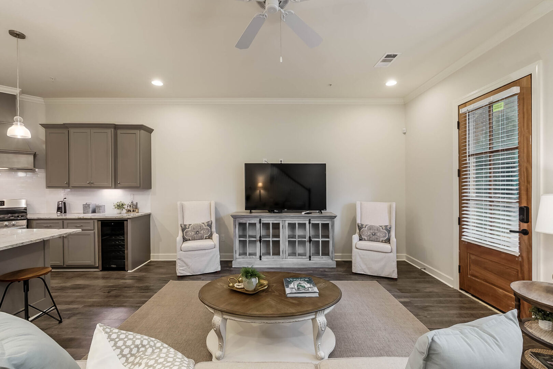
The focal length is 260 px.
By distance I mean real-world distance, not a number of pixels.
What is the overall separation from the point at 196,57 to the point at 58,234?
8.04ft

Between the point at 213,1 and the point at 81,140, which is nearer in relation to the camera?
the point at 213,1

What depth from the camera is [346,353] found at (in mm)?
2070

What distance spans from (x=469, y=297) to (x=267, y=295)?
2.59 m

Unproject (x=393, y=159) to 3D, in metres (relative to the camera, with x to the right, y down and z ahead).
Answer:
(2.18, -0.46, 4.89)

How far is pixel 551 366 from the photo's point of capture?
1.69 meters

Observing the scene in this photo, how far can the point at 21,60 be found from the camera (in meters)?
3.31

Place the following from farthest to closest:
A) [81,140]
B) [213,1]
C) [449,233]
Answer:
[81,140]
[449,233]
[213,1]

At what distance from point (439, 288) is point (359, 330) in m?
1.66

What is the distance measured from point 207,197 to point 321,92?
276cm

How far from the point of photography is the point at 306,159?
4.88 meters

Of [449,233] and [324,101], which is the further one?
[324,101]

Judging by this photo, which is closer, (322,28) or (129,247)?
(322,28)

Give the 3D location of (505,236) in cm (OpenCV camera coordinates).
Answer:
(234, 53, 268)

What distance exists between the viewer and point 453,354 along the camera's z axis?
29.2 inches

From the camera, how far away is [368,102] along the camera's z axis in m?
4.86

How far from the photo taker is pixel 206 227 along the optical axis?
14.2 feet

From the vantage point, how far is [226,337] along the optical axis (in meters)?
2.19

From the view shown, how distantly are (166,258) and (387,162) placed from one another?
4.46 m

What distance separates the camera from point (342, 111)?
4875 mm

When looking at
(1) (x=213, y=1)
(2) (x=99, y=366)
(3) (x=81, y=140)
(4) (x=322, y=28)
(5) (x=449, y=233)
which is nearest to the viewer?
(2) (x=99, y=366)

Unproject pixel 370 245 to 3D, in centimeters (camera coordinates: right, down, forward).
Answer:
(142, 92, 394)

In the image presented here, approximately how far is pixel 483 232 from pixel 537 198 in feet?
2.42
